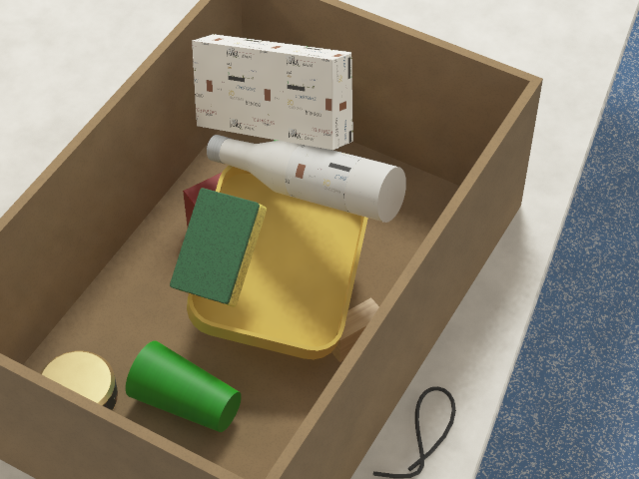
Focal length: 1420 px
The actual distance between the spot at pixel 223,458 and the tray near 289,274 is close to 0.22 meters.
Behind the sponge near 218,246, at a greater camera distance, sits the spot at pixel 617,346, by 1.04 meters.
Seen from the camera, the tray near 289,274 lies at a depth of 1.58 meters.
